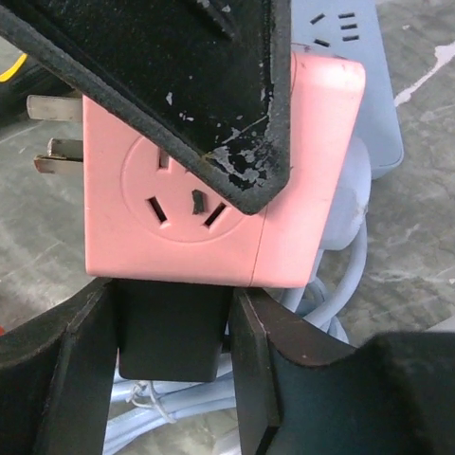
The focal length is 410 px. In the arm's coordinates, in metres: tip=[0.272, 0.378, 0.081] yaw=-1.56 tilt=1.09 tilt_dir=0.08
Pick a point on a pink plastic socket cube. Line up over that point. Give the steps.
Pink plastic socket cube: at (167, 234)
Spot straight below the gripper: (177, 277)
Error right in the image ≈ 0.005 m (as if seen from straight overhead; perspective puts the point's pixel left of the landing spot)
Error up in the image ≈ 0.007 m
Image right, in the arm's axes = (cos(yaw), sin(yaw)) = (cos(-1.56), sin(-1.56)) = (0.011, -1.000)
Image up, in the arm's axes = (-sin(yaw), cos(yaw)) = (1.000, 0.011)
Move = error right * image right + error up * image up = 0.005 * (0.011, -1.000) + 0.007 * (1.000, 0.011) = (0.007, -0.005) m
Goal = tip + move = (0.272, 0.378) + (0.007, -0.005) = (0.279, 0.373) m
Distance to move = sqrt(0.007^2 + (-0.005)^2) = 0.009 m
Lined up before moving (within 0.02 m)? 0.009 < 0.02, so yes
